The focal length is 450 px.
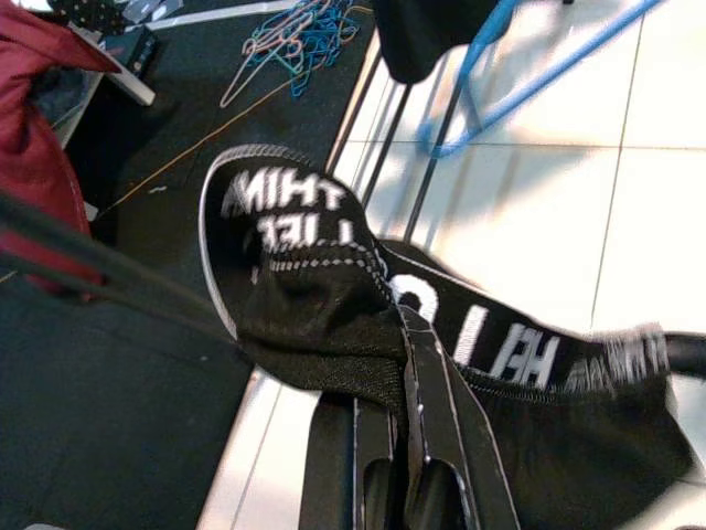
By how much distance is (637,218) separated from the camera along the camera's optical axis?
2.647 ft

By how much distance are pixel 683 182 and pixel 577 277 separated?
0.838 ft

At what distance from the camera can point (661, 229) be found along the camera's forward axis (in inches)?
30.88

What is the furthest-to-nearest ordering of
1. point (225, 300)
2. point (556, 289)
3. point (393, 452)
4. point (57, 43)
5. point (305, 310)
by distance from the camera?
point (57, 43) > point (556, 289) > point (225, 300) > point (305, 310) > point (393, 452)

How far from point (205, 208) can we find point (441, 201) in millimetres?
893

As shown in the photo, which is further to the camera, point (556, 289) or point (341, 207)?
point (556, 289)

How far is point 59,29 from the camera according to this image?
1.104 m

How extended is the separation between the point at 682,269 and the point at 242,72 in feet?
4.201

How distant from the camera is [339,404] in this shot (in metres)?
0.079

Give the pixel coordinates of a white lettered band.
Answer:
(313,204)

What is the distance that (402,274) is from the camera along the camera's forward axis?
127 millimetres

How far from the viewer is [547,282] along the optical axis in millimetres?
822

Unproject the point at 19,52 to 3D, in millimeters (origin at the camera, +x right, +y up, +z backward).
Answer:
(-813, 510, -1083)

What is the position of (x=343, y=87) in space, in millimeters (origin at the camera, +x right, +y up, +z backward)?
(-33, 473, -1207)

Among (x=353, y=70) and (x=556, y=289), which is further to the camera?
(x=353, y=70)

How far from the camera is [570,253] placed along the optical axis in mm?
826

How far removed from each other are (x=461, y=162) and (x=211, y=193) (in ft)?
3.087

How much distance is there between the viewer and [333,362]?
0.085m
